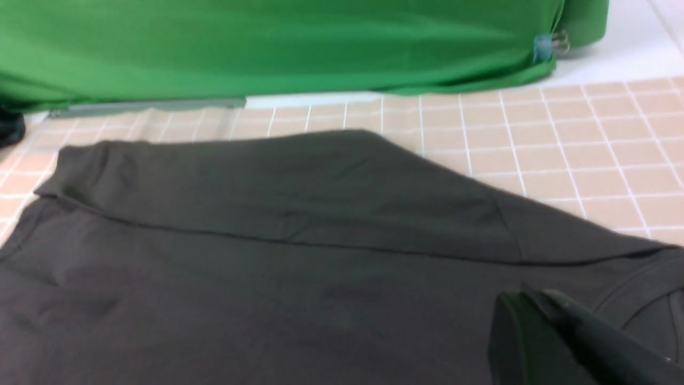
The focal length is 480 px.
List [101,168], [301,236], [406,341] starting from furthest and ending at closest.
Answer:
[101,168] > [301,236] > [406,341]

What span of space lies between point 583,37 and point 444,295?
0.373 meters

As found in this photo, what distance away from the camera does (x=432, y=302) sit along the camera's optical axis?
0.412m

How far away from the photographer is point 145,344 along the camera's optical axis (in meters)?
0.424

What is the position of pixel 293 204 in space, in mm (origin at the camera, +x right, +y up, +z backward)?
(-62, -3, -507)

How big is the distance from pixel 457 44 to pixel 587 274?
30.9 centimetres

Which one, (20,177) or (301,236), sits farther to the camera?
(20,177)

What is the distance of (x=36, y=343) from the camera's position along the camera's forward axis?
440mm

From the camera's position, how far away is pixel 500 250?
0.435 m

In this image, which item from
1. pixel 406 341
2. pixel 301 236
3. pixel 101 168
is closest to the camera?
pixel 406 341

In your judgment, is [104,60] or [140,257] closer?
[140,257]

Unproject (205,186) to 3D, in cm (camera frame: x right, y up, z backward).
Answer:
(-16.5, 1.6, -54.6)

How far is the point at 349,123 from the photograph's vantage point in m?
0.594

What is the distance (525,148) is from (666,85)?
0.629 feet

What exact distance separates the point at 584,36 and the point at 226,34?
16.88 inches

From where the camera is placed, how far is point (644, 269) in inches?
15.80

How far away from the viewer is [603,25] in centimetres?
57.8

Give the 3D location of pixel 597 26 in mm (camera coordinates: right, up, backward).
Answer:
(289, 206, -572)

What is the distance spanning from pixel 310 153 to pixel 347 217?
0.110 metres

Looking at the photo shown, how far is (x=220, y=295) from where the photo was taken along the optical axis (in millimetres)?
447

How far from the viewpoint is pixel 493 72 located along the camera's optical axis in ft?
1.960

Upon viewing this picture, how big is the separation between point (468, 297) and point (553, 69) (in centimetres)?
34.3

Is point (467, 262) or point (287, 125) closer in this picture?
point (467, 262)
